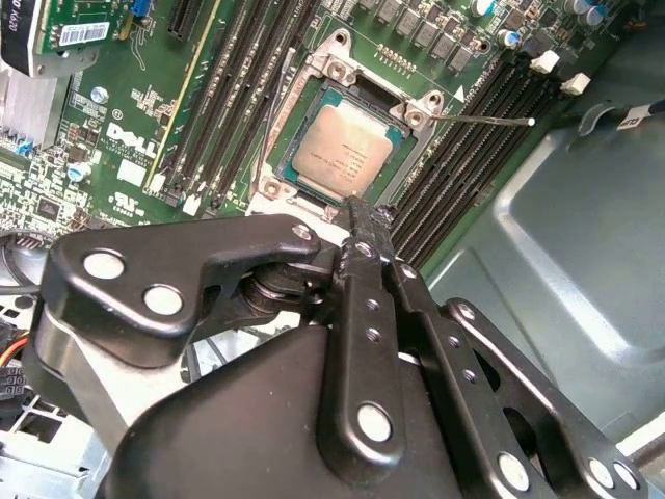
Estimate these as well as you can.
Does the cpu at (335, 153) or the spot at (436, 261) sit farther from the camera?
The spot at (436, 261).
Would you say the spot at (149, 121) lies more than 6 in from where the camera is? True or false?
True.
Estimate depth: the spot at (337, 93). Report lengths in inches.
Roughly 8.0 in.
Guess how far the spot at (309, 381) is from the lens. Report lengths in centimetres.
Roughly 7.2 cm.
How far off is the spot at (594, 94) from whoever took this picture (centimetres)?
Roughly 20.1 cm.
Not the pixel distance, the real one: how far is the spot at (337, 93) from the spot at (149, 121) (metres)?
Roughly 0.099 m.
